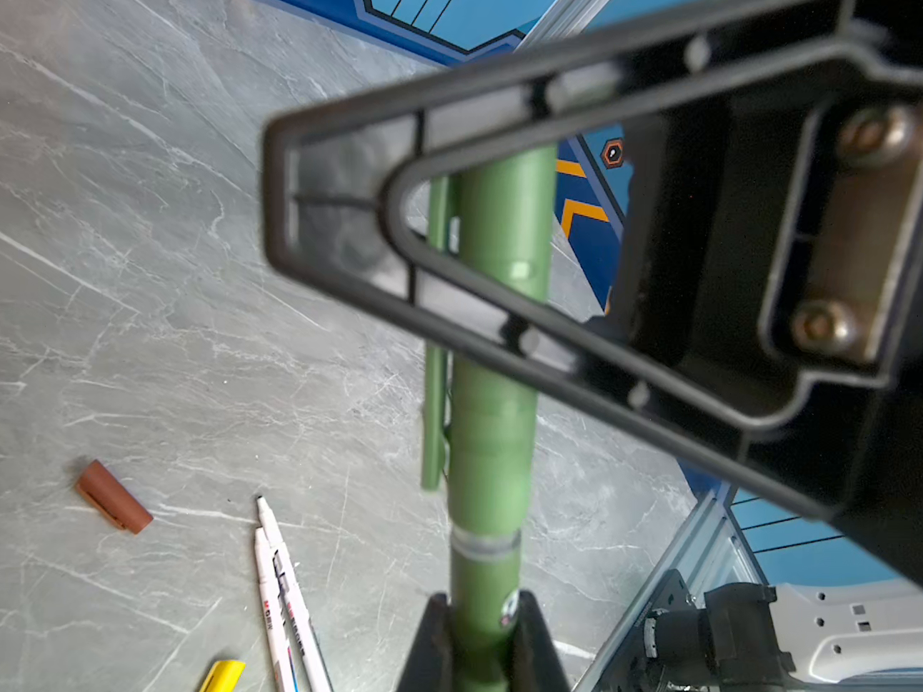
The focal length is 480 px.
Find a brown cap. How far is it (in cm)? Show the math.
Location: (96, 483)
Endpoints: (84, 472), (141, 529)
Size in pixels = √((141 - 84)² + (529 - 472)²) = 81 px
Physical size ≈ 4.0 cm
Depth = focal length · physical size / size in pixels = 480 · 4.0 / 81 = 23.7 cm
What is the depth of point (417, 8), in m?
0.661
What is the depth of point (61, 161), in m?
0.312
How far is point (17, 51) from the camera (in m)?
0.321
